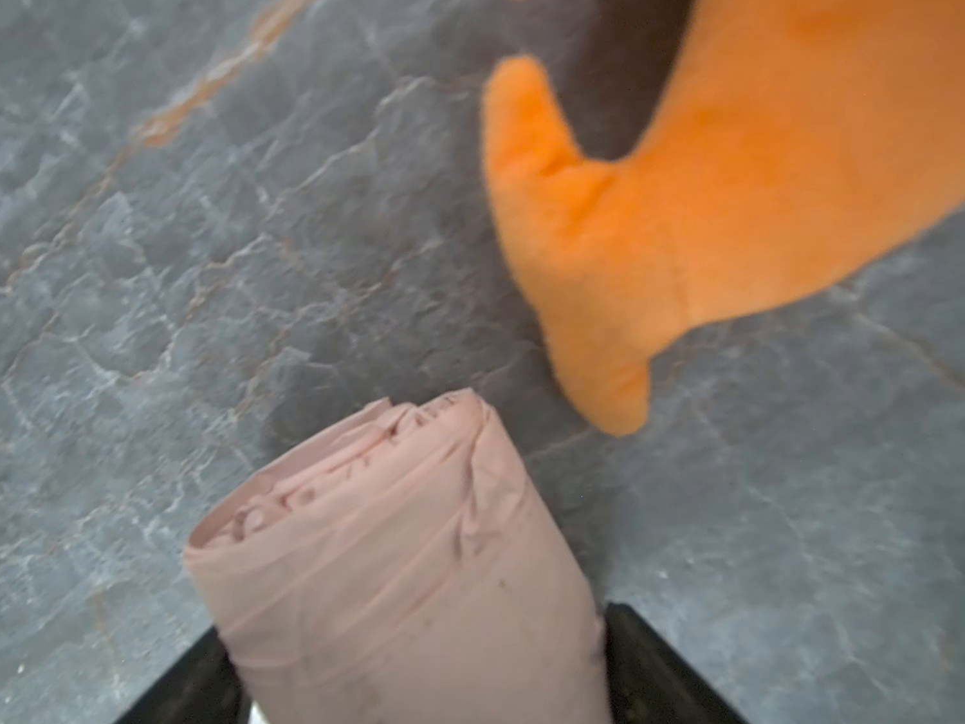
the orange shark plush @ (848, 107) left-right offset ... right by 4.9 centimeters
